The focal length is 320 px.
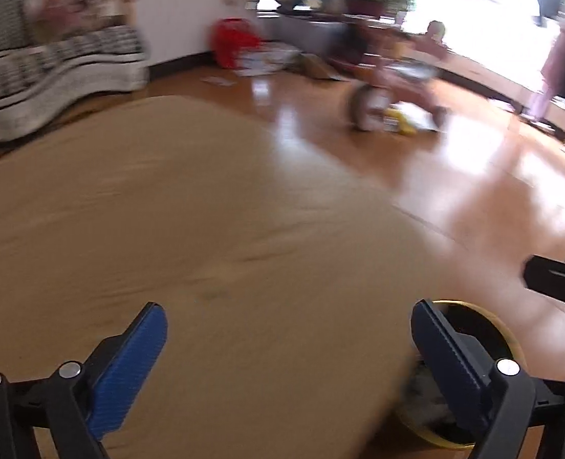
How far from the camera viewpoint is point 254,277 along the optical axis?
0.762 ft

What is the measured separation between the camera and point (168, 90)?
1.59m

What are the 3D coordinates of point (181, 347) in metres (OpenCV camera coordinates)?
(-0.065, 0.077, 0.186)

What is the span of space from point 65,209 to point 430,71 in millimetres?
1664

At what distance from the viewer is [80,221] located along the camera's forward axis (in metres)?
0.25

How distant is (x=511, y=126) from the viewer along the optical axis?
187.4 centimetres

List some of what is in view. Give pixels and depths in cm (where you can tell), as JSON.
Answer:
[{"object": "black-and-white patterned sofa", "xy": [3, 90]}, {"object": "bin", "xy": [428, 395]}, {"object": "pink tricycle", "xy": [392, 90], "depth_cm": 128.3}, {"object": "round tan wooden bench", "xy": [182, 243], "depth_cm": 24.8}]

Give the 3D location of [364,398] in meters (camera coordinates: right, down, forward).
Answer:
(0.050, 0.106, 0.172)

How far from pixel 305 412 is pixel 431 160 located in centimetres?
135.8

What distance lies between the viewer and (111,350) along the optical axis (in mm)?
78

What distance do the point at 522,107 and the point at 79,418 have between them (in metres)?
3.17

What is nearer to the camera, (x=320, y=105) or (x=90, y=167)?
(x=90, y=167)

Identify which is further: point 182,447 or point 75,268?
point 75,268

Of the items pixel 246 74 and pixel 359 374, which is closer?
pixel 359 374

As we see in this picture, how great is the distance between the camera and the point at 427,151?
1.33 m

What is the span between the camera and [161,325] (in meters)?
0.11

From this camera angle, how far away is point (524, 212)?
1090 mm

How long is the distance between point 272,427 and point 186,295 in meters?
0.11
